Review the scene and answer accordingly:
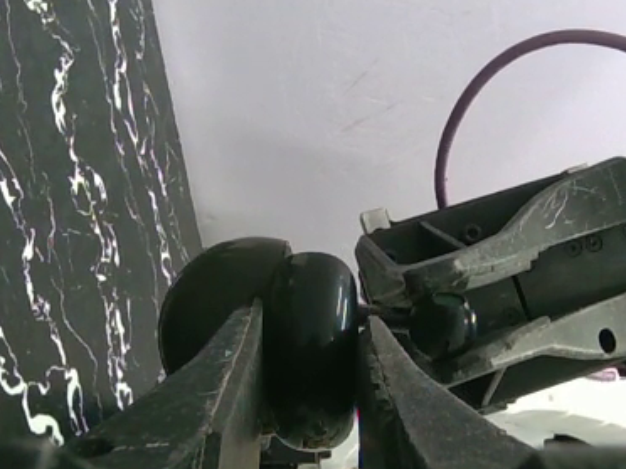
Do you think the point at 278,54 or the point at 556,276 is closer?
the point at 556,276

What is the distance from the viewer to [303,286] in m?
0.144

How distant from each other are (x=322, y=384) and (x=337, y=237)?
649 millimetres

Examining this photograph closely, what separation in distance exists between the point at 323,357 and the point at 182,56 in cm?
61.5

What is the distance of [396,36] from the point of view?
2.222ft

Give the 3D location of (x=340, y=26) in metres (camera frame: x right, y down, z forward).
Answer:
(0.029, -0.214, 0.677)

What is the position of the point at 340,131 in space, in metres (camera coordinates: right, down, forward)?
(0.031, -0.113, 0.728)

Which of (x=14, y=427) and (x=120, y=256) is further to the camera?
(x=120, y=256)

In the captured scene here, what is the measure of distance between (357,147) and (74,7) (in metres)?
0.345

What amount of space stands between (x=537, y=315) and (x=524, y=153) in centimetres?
52.6

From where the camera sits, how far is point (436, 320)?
147 mm

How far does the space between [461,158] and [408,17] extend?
0.162 meters

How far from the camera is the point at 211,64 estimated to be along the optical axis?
70.2 centimetres

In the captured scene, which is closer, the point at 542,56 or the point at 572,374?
the point at 572,374

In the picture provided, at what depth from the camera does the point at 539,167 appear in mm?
720

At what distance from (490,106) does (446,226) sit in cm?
50.8

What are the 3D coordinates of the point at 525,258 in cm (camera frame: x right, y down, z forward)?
(6.0, 0.7, 18.5)

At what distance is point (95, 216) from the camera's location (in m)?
0.490

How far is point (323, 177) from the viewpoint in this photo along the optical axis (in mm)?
753

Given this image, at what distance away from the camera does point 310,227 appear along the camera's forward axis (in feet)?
2.567

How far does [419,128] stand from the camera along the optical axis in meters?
0.721

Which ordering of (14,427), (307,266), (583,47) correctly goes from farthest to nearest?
(583,47) > (14,427) > (307,266)

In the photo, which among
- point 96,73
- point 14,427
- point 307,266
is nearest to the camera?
point 307,266
